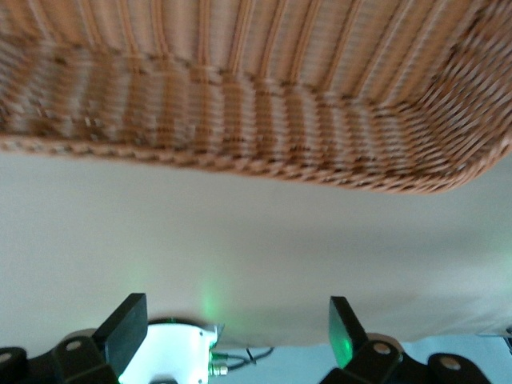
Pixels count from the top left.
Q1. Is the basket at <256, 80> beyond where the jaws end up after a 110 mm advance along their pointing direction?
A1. No.

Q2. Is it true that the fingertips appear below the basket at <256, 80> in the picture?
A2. Yes.

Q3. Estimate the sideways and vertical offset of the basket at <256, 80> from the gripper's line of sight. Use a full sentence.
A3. Aligning the claw with the basket at <256, 80> in the gripper's frame takes 9 mm right and 133 mm up.

